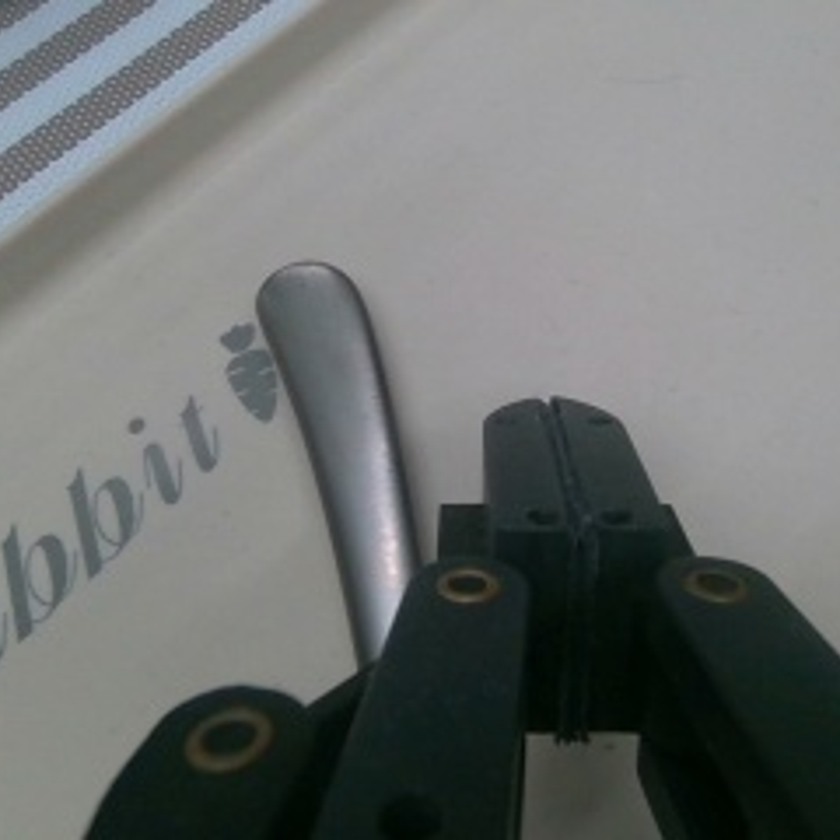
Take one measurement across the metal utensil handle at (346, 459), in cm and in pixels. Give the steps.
Real size ≈ 1.4 cm
Endpoints: (316, 468), (396, 445)
Size in pixels = sqrt((396 - 316)^2 + (468 - 445)^2) = 83 px
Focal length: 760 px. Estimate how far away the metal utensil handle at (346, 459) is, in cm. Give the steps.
Distance from the camera = focal length * real size / size in pixels = 760 * 1.4 / 83 = 12.8 cm
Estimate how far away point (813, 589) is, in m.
0.11
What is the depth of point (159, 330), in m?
0.14
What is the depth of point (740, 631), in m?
0.06
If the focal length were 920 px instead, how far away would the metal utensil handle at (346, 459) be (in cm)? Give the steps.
Distance from the camera = focal length * real size / size in pixels = 920 * 1.4 / 83 = 15.5 cm
